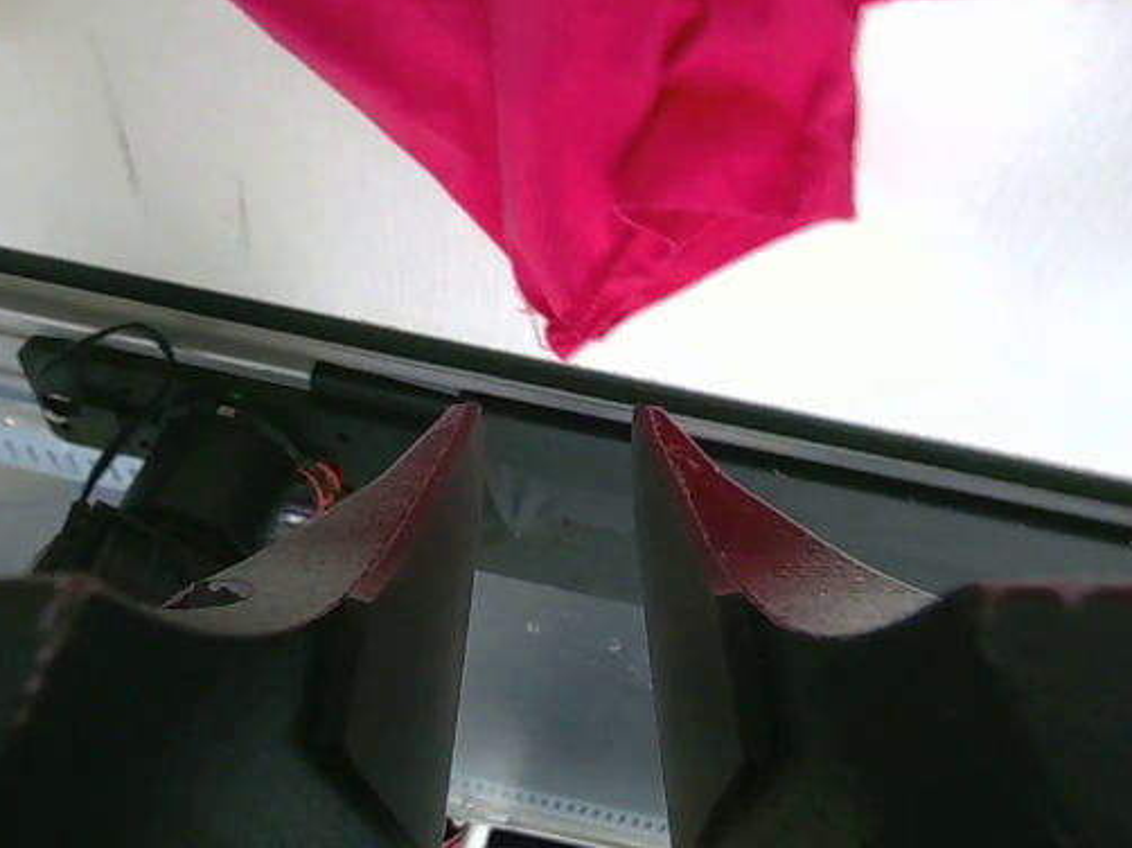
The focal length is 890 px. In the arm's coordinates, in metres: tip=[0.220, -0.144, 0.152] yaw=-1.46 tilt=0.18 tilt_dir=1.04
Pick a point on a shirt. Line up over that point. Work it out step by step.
Shirt: at (580, 14)
Where the gripper would land: (622, 83)
Error right in the picture ≈ -0.011 m
Error up in the picture ≈ 0.019 m
Picture right, in the arm's axes = (cos(yaw), sin(yaw)) = (cos(-1.46), sin(-1.46)) = (0.111, -0.994)
Picture up, in the arm's axes = (-sin(yaw), cos(yaw)) = (0.994, 0.111)
Move = error right × picture right + error up × picture up = -0.011 × (0.111, -0.994) + 0.019 × (0.994, 0.111) = (0.018, 0.013) m
Target = tip + move = (0.220, -0.144) + (0.018, 0.013) = (0.238, -0.131) m
Length of the move = √(0.018² + 0.013²) = 0.022 m
Lined up before moving (within 0.02 m)? 0.022 ≥ 0.02, so no
